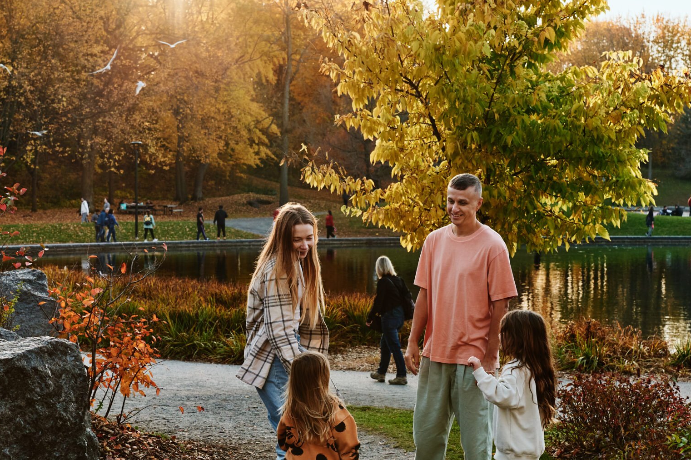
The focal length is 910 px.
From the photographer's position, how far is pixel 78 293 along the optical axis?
7.69m

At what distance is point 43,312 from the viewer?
436 inches

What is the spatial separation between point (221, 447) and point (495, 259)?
348cm

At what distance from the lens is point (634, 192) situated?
9.87 meters

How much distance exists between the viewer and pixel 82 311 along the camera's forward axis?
353 inches

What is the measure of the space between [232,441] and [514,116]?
4.26 meters

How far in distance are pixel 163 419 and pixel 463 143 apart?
4159mm

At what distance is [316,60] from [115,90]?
15.9 m

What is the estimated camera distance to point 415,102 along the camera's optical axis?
382 inches

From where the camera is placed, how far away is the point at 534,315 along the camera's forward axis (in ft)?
16.1

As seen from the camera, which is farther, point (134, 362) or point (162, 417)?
point (162, 417)

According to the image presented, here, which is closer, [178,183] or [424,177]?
[424,177]

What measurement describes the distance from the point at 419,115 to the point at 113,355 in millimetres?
4539

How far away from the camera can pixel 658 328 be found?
58.5ft

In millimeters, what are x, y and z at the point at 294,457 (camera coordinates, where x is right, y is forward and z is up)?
(-270, 4729, -1199)

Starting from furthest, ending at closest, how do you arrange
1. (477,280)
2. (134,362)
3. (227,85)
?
(227,85) → (134,362) → (477,280)

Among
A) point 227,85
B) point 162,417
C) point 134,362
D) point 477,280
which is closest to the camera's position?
point 477,280

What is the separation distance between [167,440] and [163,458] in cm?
46

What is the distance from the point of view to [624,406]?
754 cm

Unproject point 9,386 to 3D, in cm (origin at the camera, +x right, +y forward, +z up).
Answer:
(-180, 479, -84)

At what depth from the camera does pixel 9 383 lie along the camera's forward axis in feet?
15.7

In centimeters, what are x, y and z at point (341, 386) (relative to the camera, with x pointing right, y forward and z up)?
(-5, 1122, -194)

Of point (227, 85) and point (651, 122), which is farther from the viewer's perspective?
point (227, 85)
